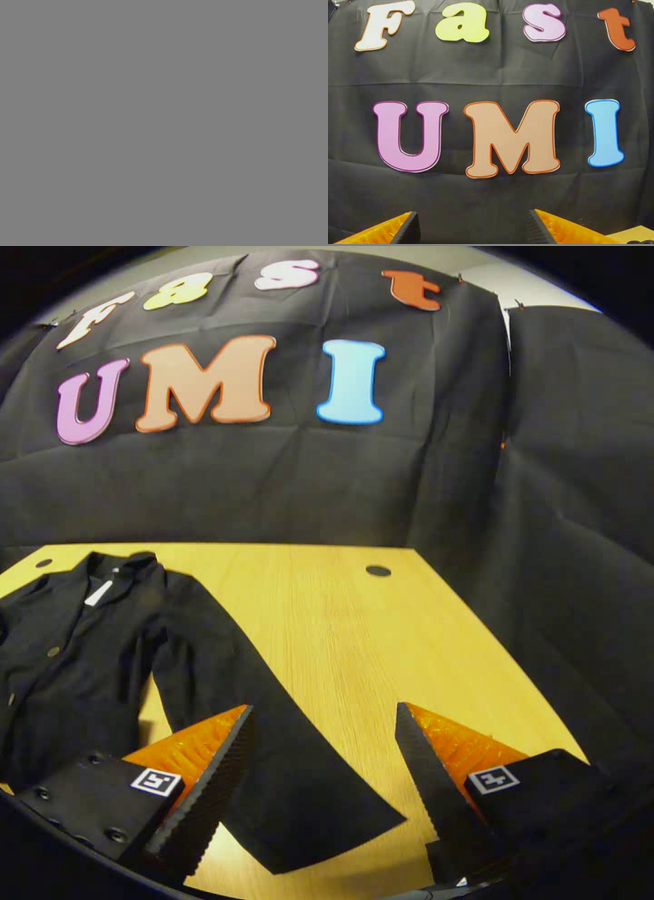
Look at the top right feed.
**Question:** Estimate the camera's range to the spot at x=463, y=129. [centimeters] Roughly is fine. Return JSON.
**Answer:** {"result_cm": 73}

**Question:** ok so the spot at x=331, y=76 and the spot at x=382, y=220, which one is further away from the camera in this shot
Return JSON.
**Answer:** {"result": "spot at x=331, y=76"}

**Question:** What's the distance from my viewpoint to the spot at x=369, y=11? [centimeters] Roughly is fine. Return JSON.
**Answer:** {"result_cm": 85}

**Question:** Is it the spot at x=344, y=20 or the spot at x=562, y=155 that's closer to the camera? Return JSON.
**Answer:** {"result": "spot at x=562, y=155"}

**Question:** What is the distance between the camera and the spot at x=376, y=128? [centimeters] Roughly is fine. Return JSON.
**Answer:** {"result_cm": 75}

